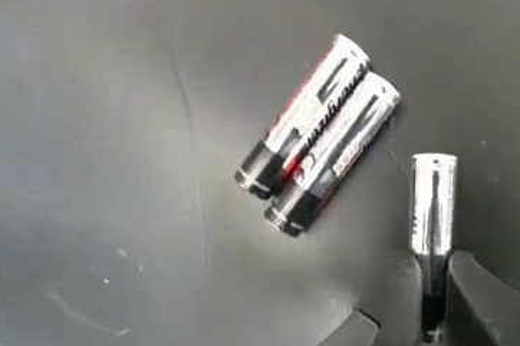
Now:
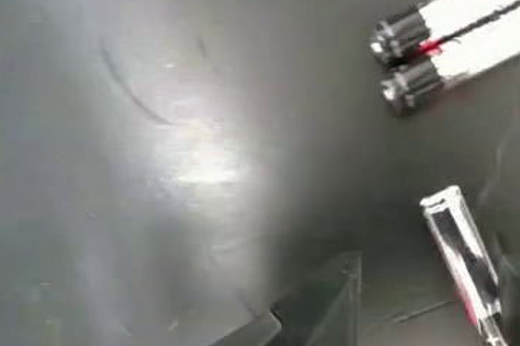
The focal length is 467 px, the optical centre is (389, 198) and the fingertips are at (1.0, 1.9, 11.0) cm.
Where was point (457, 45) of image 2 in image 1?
[312, 159]
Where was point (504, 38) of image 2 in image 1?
[352, 128]
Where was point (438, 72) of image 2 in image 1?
[307, 190]
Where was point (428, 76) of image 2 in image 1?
[301, 199]
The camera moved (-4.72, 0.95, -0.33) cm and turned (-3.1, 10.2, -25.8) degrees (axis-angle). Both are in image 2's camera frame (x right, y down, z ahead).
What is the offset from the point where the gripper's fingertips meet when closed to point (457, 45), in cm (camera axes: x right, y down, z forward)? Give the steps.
In image 1: (312, 159)
Lens distortion: small
Corrected for the turn = (312, 159) rotated by (3.1, -10.2, 25.8) degrees = (257, 82)
Parallax in x = 257 − 457 = -200 px
Pixels from centre = 257 − 389 = -132 px
Depth = (focal length × move right − pixels from centre × move ahead) ÷ parallax = (467 × (-4.72) − (-132) × (-0.33)) ÷ (-200) = (-2204.24 − 43.56) ÷ (-200) = -2247.8 ÷ (-200) = 11.2 cm
Right of the camera = (x − centre x) × depth ÷ focal length = (457 − 389) × 11.2 ÷ 467 = 1.6 cm
Down from the camera = (y − centre y) × depth ÷ focal length = (45 − 198) × 11.2 ÷ 467 = -3.7 cm
Offset = (right, down, depth) − fingertips = (1.6, -3.7, 11.2) − (1.0, 1.9, 11.0) = (0.6, -5.6, 0.2) cm
If I closed now, would that point be between the fingertips? no
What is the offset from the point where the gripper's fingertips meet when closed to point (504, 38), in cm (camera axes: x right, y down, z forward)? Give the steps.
In image 1: (352, 128)
Lens distortion: small
Corrected for the turn = (352, 128) rotated by (3.1, -10.2, 25.8) degrees = (310, 72)
Parallax in x = 310 − 504 = -194 px
Pixels from centre = 310 − 389 = -79 px
Depth = (focal length × move right − pixels from centre × move ahead) ÷ parallax = (467 × (-4.72) − (-79) × (-0.33)) ÷ (-194) = (-2204.24 − 26.07) ÷ (-194) = -2230.31 ÷ (-194) = 11.5 cm
Right of the camera = (x − centre x) × depth ÷ focal length = (504 − 389) × 11.5 ÷ 467 = 2.8 cm
Down from the camera = (y − centre y) × depth ÷ focal length = (38 − 198) × 11.5 ÷ 467 = -3.9 cm
Offset = (right, down, depth) − fingertips = (2.8, -3.9, 11.5) − (1.0, 1.9, 11.0) = (1.8, -5.8, 0.5) cm
If I closed now, would that point be between the fingertips? no
